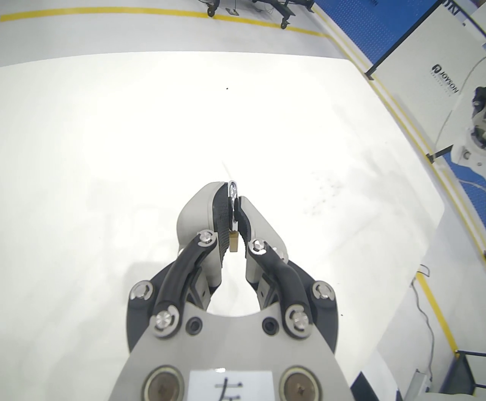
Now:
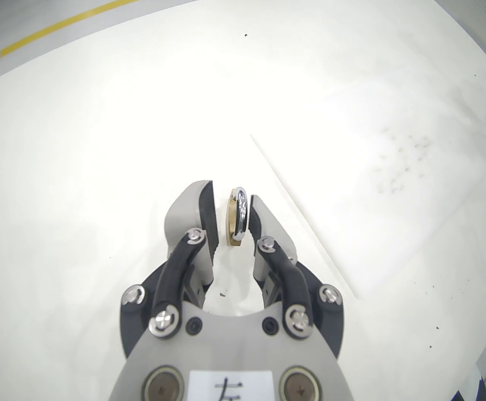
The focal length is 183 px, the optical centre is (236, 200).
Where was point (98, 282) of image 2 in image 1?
[83, 257]
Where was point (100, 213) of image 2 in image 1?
[93, 201]
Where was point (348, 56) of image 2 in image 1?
[295, 118]
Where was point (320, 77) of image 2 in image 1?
[274, 130]
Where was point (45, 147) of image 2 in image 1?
[48, 138]
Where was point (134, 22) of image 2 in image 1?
[141, 55]
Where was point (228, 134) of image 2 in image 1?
[205, 157]
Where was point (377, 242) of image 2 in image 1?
[300, 247]
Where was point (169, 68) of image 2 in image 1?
[166, 100]
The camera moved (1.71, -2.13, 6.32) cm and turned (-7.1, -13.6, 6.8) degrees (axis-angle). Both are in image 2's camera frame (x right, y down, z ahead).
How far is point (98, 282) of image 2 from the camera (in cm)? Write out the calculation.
Same point in image 1: (83, 257)
Lens distortion: too large to triangulate
Depth ≈ 15.0 cm
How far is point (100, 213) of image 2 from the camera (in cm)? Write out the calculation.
Same point in image 1: (93, 201)
Lens distortion: too large to triangulate
Depth ≈ 16.2 cm
